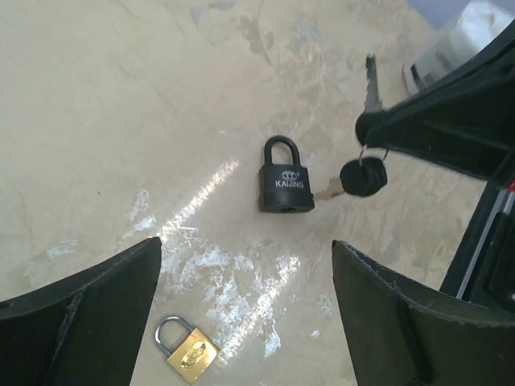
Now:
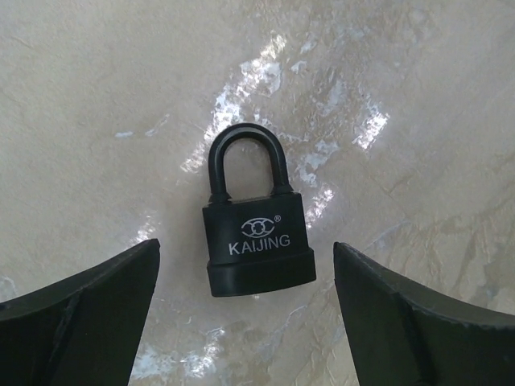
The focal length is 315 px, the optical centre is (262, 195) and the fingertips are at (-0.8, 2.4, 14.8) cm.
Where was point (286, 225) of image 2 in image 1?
[301, 178]
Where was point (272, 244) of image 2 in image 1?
[295, 185]
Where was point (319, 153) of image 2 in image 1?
[312, 159]
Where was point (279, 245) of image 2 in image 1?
[298, 186]
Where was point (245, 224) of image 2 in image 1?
[284, 172]
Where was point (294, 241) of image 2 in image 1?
[304, 187]
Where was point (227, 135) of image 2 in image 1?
[272, 140]
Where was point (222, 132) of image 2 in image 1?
[270, 139]
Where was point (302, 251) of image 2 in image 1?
[308, 193]
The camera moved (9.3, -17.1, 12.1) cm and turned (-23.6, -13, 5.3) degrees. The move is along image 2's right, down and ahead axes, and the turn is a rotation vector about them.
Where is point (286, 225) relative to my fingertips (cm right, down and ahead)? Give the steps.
In image 1: (301, 178)
Lens distortion: small
Corrected for the turn = (301, 178) rotated by (23.6, 13, -5.3) degrees = (379, 22)
Parallax in y = 22 - 225 = -203 px
Pixels from centre = 22 - 195 = -173 px
Depth = (focal length · move down - pixels from centre · move ahead) / parallax = (315 · (-17.1) - (-173) · 12.1) / (-203) = (-5386.5 - (-2093.3)) / (-203) = -3293.2 / (-203) = 16.2 cm
Right of the camera = (x - centre x) · depth / focal length = (286 - 262) · 16.2 / 315 = 1.2 cm
Down from the camera = (y - centre y) · depth / focal length = (225 - 195) · 16.2 / 315 = 1.5 cm
Offset = (right, down, depth) - fingertips = (1.2, 1.5, 16.2) - (-0.8, 2.4, 14.8) = (2.0, -0.9, 1.4) cm
Is that point where the fingertips would close? no
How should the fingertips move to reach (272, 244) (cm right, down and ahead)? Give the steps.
In image 1: (295, 185)
Lens distortion: small
Corrected for the turn = (295, 185) rotated by (23.6, 13, -5.3) degrees = (371, 33)
Parallax in y = 33 - 244 = -211 px
Pixels from centre = 33 - 195 = -162 px
Depth = (focal length · move down - pixels from centre · move ahead) / parallax = (315 · (-17.1) - (-162) · 12.1) / (-211) = (-5386.5 - (-1960.2)) / (-211) = -3426.3 / (-211) = 16.2 cm
Right of the camera = (x - centre x) · depth / focal length = (272 - 262) · 16.2 / 315 = 0.5 cm
Down from the camera = (y - centre y) · depth / focal length = (244 - 195) · 16.2 / 315 = 2.5 cm
Offset = (right, down, depth) - fingertips = (0.5, 2.5, 16.2) - (-0.8, 2.4, 14.8) = (1.3, 0.1, 1.4) cm
Is that point where the fingertips would close? maybe
